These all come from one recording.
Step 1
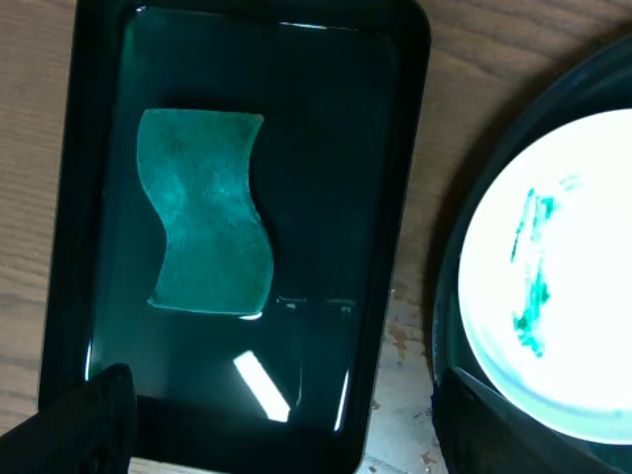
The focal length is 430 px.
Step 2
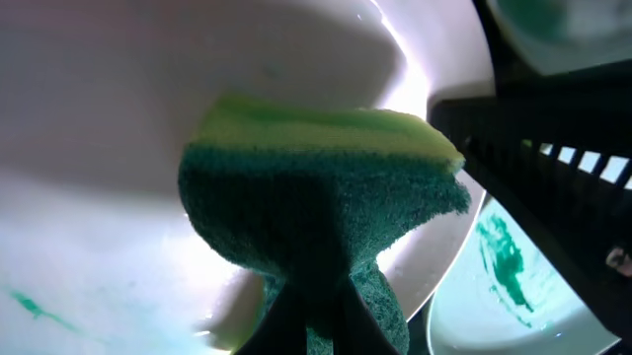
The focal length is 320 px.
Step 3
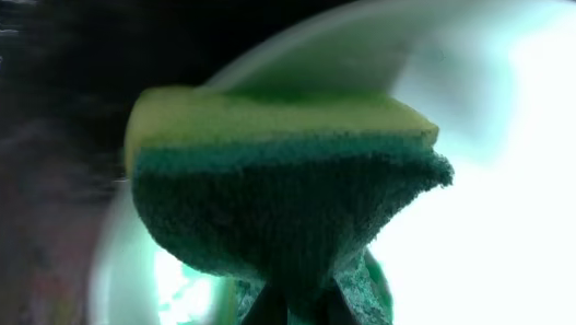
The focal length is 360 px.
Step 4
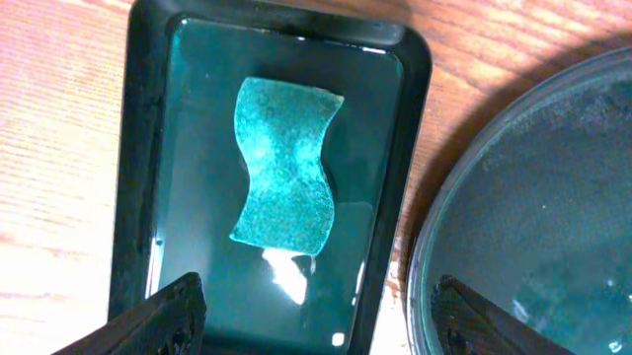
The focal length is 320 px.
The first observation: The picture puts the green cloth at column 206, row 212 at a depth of 241 mm.
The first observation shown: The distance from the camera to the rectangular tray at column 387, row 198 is 264 mm.
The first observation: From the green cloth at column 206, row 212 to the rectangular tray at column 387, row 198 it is 109 mm.
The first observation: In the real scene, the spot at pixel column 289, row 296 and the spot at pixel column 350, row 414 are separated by 84 mm, point to point.
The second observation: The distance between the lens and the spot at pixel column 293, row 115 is 79 mm.
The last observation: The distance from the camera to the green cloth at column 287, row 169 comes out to 221 mm.
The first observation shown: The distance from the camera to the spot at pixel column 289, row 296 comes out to 270 mm.
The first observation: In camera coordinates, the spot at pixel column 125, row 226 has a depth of 266 mm.
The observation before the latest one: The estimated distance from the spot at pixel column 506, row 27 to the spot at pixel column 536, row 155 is 40 mm.
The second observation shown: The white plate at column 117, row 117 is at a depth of 81 mm.
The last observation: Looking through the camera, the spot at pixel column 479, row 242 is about 253 mm away.
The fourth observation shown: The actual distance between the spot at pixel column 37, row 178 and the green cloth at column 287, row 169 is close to 204 mm.
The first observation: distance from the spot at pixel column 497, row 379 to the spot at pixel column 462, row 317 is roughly 44 mm
